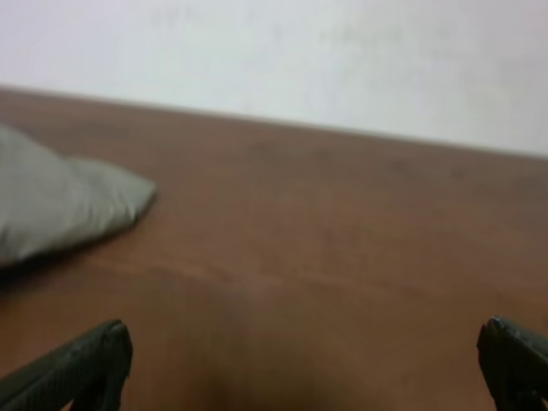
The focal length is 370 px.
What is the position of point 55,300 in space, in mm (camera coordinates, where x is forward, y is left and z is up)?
(290, 162, -71)

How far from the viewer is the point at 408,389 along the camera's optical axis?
248 millimetres

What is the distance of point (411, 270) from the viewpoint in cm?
34.7

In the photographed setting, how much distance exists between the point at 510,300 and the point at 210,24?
0.504 meters

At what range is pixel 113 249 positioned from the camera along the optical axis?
33.9cm

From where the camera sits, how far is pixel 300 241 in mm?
367

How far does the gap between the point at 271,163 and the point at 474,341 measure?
311mm

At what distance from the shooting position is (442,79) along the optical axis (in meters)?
0.540

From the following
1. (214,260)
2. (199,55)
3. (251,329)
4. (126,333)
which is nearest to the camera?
(126,333)

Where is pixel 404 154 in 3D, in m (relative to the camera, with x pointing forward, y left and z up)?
(0.553, -0.201, 0.078)

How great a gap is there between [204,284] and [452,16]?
1.585 ft

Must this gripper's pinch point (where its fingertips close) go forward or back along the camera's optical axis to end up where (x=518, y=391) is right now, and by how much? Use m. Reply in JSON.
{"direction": "back", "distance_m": 0.020}

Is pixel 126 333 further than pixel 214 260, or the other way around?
pixel 214 260

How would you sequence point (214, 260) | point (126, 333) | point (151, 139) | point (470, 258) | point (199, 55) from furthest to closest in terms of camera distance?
1. point (199, 55)
2. point (151, 139)
3. point (470, 258)
4. point (214, 260)
5. point (126, 333)

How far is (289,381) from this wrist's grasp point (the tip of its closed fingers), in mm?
175

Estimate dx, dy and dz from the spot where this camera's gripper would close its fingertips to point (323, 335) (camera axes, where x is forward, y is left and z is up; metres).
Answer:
(0.185, -0.031, -0.065)

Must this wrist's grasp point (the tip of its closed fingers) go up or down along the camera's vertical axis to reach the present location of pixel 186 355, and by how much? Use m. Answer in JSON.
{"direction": "down", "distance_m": 0.069}

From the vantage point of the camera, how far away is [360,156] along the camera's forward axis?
53.1 centimetres

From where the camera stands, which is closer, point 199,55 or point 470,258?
point 470,258

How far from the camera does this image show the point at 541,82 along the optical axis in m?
0.528

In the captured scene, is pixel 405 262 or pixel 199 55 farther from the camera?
pixel 199 55

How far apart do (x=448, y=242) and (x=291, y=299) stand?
0.194 m

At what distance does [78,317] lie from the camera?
27.9cm

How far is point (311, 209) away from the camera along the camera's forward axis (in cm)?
41.3

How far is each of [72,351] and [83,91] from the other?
0.619 meters

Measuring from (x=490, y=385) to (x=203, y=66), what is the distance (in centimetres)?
56.0

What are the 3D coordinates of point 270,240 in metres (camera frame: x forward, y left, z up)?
(0.365, 0.003, -0.034)
